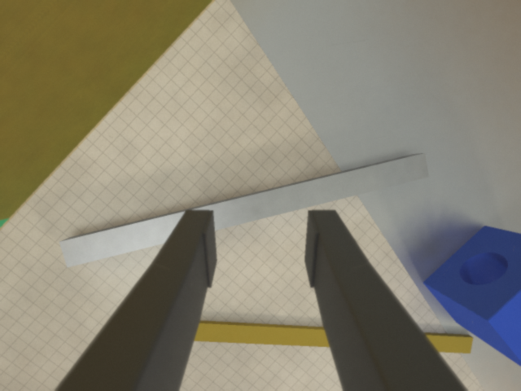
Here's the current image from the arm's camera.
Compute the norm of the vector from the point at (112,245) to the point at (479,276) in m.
0.27

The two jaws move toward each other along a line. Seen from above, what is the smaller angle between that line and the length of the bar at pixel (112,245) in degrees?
13

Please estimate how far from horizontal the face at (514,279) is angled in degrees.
90

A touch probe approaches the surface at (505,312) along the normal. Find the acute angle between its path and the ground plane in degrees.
90

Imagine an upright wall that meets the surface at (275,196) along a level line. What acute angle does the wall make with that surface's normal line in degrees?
0

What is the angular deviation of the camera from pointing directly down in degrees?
8

